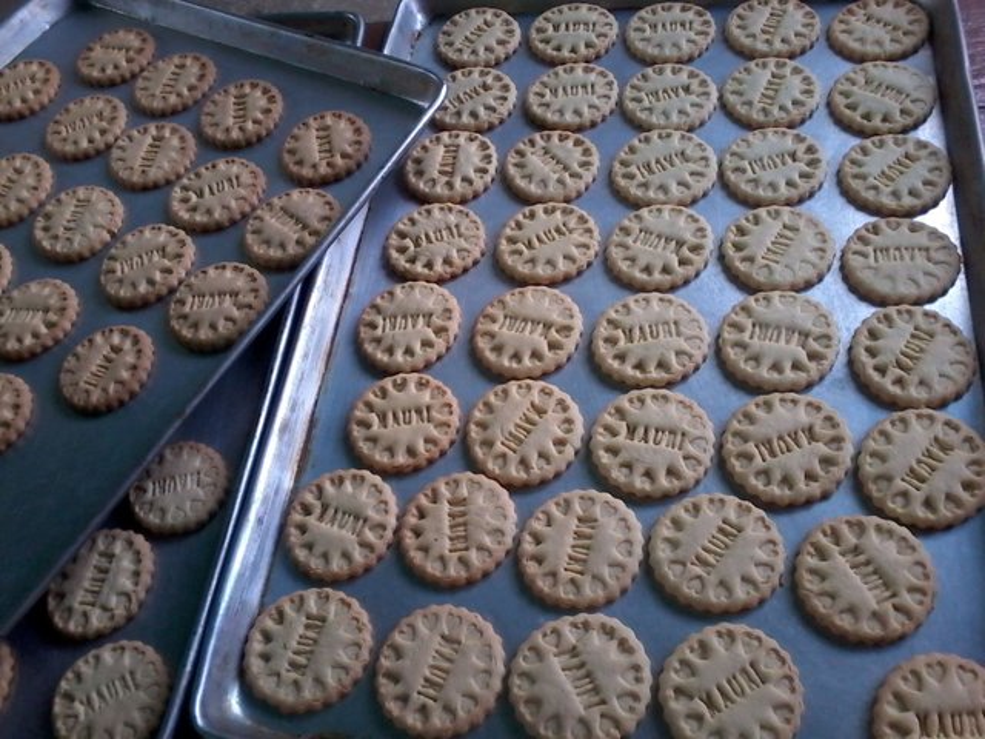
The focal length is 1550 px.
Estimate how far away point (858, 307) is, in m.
0.76
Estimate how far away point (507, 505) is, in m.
0.71
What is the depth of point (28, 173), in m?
0.86
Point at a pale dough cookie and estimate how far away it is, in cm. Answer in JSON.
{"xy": [865, 579], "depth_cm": 66.3}
